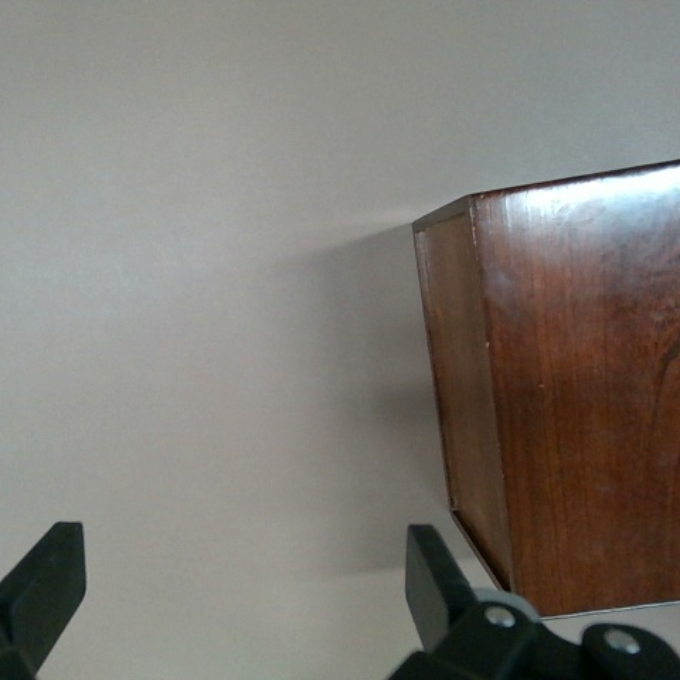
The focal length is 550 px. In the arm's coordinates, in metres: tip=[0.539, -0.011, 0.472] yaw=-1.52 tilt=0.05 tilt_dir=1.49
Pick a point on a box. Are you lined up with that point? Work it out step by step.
Box: pixel (575, 293)
Going straight down, the gripper lands at: (290, 366)
Gap right in the picture ≈ 0.220 m
Gap up in the picture ≈ 0.077 m
Picture right, in the arm's axes = (cos(yaw), sin(yaw)) = (cos(-1.52), sin(-1.52)) = (0.051, -0.999)
Picture up, in the arm's axes = (-sin(yaw), cos(yaw)) = (0.999, 0.051)
Move = gap right × picture right + gap up × picture up = 0.220 × (0.051, -0.999) + 0.077 × (0.999, 0.051) = (0.088, -0.216) m
Target = tip + move = (0.539, -0.011) + (0.088, -0.216) = (0.627, -0.227) m
Length of the move = √(0.088² + (-0.216)²) = 0.233 m
Lined up (within 0.02 m)? 0.233 ≥ 0.02, so no
